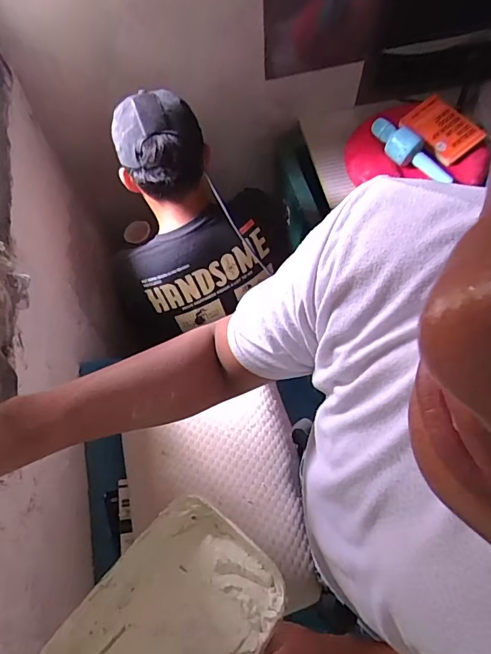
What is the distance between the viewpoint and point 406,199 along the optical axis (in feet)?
0.878

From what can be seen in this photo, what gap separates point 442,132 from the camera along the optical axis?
1.096 metres

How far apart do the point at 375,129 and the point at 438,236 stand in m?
1.027

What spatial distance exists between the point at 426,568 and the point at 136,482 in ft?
2.254

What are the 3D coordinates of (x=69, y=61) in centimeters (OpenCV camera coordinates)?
(-48.3, -72.7, 114.3)

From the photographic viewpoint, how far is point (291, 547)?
2.118 feet

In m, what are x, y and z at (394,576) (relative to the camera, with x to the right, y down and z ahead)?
(0.105, 0.175, 0.293)

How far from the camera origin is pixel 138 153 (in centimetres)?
81.3

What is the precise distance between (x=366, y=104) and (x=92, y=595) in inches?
54.95

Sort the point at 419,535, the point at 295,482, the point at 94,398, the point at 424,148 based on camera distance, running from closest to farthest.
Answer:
the point at 419,535
the point at 94,398
the point at 295,482
the point at 424,148

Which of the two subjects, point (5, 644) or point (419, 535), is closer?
point (419, 535)

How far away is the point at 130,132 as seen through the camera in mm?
801

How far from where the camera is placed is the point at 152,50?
3.765ft

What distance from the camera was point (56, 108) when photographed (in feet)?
4.237

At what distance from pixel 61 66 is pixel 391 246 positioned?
1265mm

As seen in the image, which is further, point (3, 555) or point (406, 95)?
point (406, 95)

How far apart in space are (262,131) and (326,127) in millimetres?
207

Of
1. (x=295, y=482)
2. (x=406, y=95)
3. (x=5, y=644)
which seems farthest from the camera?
(x=406, y=95)

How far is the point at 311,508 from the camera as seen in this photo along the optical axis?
0.440 meters

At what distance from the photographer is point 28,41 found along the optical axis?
1.053m

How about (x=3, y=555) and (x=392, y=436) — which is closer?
(x=392, y=436)

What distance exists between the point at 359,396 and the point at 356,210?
0.128 m

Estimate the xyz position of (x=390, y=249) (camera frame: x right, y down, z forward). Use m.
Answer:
(0.089, -0.048, 0.258)
